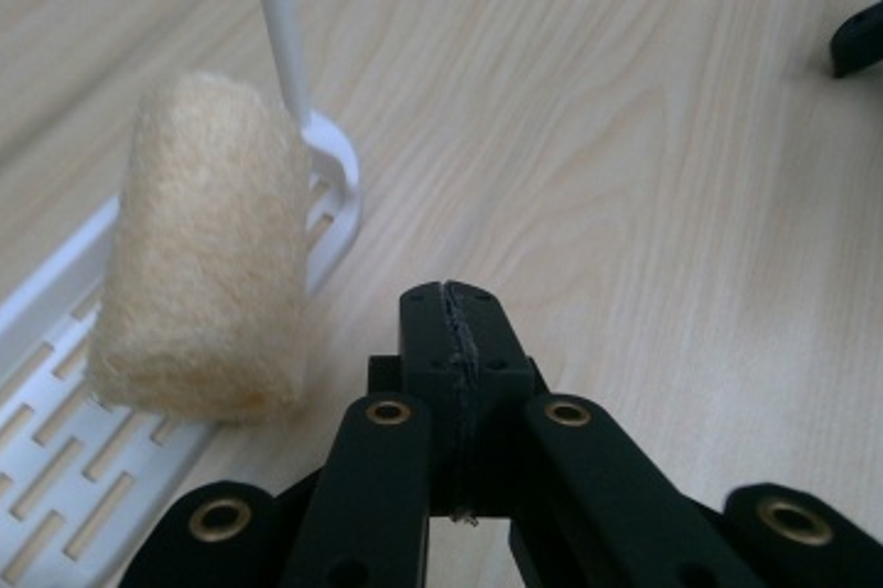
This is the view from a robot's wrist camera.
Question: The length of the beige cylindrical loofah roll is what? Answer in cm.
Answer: around 8.6cm

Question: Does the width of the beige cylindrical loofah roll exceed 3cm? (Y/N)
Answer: Y

